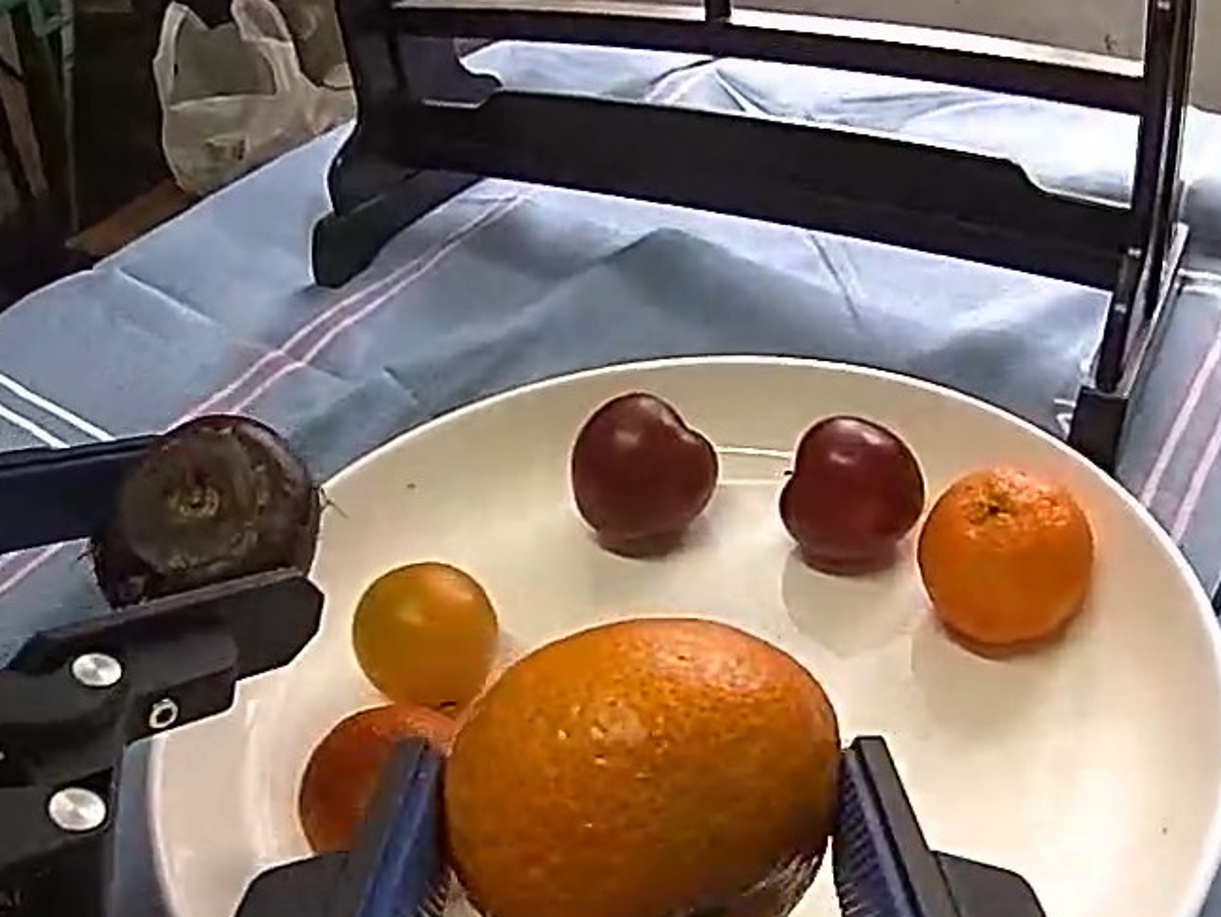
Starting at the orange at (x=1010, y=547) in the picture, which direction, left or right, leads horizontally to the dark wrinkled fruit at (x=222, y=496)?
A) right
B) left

B

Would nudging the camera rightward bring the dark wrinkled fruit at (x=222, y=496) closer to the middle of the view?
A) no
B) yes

A

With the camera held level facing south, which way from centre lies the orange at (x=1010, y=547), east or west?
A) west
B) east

A

